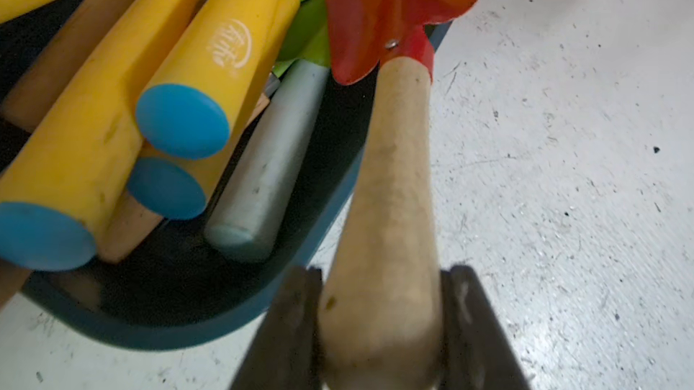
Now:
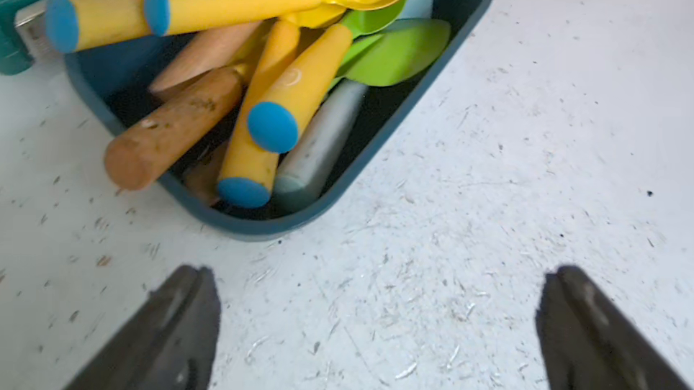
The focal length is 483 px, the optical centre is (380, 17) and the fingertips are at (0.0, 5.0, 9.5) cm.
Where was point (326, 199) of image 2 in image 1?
[281, 257]
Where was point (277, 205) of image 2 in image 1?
[222, 260]
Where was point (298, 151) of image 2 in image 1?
[239, 184]
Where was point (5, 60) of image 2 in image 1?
out of view
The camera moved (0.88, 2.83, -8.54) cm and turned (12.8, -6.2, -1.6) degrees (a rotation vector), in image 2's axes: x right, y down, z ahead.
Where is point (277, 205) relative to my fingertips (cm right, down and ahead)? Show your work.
In image 1: (222, 260)
Lens distortion: small
With the camera's turn undone = (222, 260) rotated by (-12.8, 6.2, 1.6) degrees = (250, 399)
Disparity in y = 399 − 205 = 194 px
Pixels from centre = 399 − 17 = 382 px
Depth = (focal length × move down − pixels from centre × move ahead) ÷ disparity = (483 × 2.83 − 382 × (-8.54)) ÷ 194 = (1366.89 − (-3262.28)) ÷ 194 = 4629.17 ÷ 194 = 23.9 cm
Right of the camera ≈ -5.1 cm
Down from the camera ≈ 8.7 cm
From the fingertips = (right, down, depth) − fingertips = (-5.1, 8.7, 23.9) − (0.0, 5.0, 9.5) = (-5.1, 3.7, 14.4) cm
Would the fingertips close on that exact spot? no
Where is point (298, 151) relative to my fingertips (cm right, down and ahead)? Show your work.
In image 1: (239, 184)
Lens distortion: small
With the camera's turn undone = (239, 184) rotated by (-12.8, 6.2, 1.6) degrees = (276, 307)
Disparity in y = 307 − 151 = 156 px
Pixels from centre = 307 − 17 = 290 px
Depth = (focal length × move down − pixels from centre × move ahead) ÷ disparity = (483 × 2.83 − 290 × (-8.54)) ÷ 156 = (1366.89 − (-2476.6)) ÷ 156 = 3843.49 ÷ 156 = 24.6 cm
Right of the camera ≈ -4.2 cm
Down from the camera ≈ 6.4 cm
From the fingertips = (right, down, depth) − fingertips = (-4.2, 6.4, 24.6) − (0.0, 5.0, 9.5) = (-4.2, 1.4, 15.1) cm
Would the fingertips close on that exact spot? no
